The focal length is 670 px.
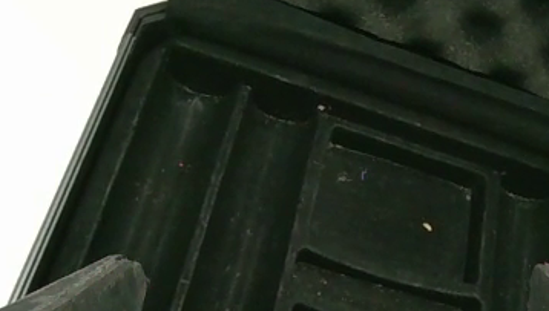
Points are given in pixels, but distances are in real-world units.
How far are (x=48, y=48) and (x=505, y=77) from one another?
0.249m

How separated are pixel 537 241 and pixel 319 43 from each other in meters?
0.169

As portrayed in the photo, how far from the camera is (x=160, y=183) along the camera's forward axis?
340mm

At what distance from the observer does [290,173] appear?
35.3 cm

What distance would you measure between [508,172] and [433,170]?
44 millimetres

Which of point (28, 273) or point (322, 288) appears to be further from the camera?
point (322, 288)

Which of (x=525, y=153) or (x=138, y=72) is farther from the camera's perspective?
(x=525, y=153)

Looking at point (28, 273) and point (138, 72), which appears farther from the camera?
point (138, 72)

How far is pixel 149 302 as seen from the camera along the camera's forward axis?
30.7cm

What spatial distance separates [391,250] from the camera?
13.90 inches

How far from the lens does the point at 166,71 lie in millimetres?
354

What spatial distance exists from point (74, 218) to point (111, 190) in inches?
0.82

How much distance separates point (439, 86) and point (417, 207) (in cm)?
6.9

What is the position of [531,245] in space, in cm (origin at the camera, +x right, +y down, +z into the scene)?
(14.9, 5.2, 36.8)

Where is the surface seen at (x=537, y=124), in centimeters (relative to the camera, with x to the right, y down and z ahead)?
(14.8, -1.7, 35.9)

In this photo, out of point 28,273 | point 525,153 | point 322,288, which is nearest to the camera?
point 28,273

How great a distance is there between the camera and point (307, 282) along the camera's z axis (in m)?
0.331

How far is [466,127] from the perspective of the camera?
1.192 ft

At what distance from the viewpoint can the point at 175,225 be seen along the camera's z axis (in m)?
0.330

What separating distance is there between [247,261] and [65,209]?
0.091 m

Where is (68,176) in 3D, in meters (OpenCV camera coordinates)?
(-0.086, 0.010, 0.293)

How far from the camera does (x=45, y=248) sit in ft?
0.917

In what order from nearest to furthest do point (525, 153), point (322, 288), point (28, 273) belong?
1. point (28, 273)
2. point (322, 288)
3. point (525, 153)
